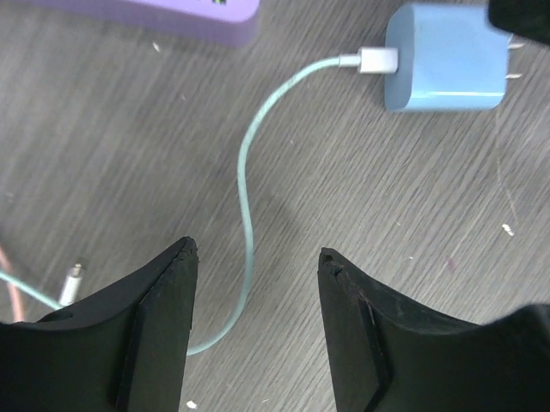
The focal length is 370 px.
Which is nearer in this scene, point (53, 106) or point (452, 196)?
point (53, 106)

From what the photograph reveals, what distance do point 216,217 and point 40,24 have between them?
112 millimetres

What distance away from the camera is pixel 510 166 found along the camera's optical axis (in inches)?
7.50

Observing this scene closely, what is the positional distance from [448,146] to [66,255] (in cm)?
19.0

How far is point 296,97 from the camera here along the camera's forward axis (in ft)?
0.56

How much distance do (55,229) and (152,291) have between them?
0.10m

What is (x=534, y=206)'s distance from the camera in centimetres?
19.5

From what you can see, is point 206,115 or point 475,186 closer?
point 206,115

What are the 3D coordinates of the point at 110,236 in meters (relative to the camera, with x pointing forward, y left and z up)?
(0.170, 0.077, -0.014)

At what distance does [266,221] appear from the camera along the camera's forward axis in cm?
17.9

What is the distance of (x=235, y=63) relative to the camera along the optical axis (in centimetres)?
16.7

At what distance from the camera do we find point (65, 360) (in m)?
0.05

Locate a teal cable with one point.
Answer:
[244,197]

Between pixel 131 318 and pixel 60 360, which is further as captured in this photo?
pixel 131 318

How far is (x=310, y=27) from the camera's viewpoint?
0.553 feet

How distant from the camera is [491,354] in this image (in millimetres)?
45

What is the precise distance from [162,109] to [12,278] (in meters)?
0.10

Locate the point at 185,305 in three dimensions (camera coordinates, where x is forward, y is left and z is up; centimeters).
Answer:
(12.4, 3.0, -3.4)
